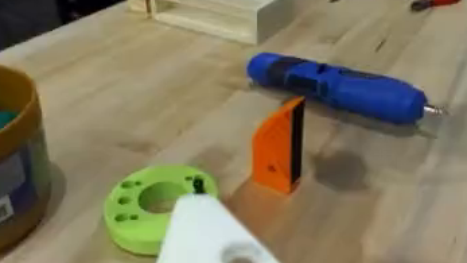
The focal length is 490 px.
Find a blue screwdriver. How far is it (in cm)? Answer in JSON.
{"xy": [369, 95], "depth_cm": 50.7}
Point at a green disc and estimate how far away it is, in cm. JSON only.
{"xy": [141, 197], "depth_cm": 38.9}
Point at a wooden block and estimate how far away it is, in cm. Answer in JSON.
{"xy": [232, 7], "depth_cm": 67.5}
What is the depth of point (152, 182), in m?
0.397
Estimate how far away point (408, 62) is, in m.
0.650
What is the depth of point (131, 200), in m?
0.379
